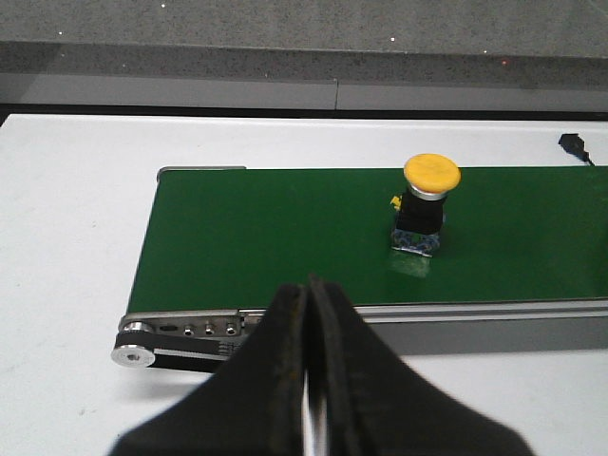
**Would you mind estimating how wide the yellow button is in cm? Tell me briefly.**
Close to 3.9 cm.

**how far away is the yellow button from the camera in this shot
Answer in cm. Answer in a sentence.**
That's 33.4 cm.

